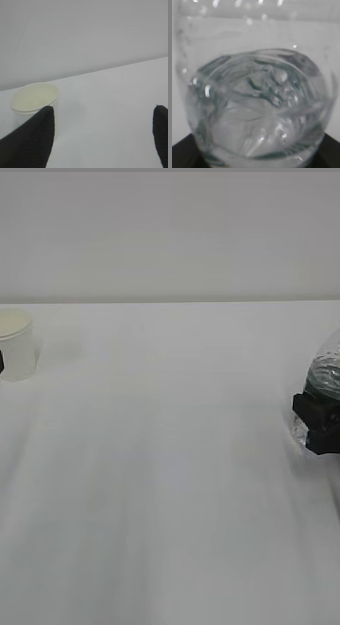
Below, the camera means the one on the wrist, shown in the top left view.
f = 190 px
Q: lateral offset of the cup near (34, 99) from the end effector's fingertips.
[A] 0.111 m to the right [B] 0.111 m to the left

[B] 0.111 m to the left

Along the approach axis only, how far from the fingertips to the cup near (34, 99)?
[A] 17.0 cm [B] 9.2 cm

[A] 17.0 cm

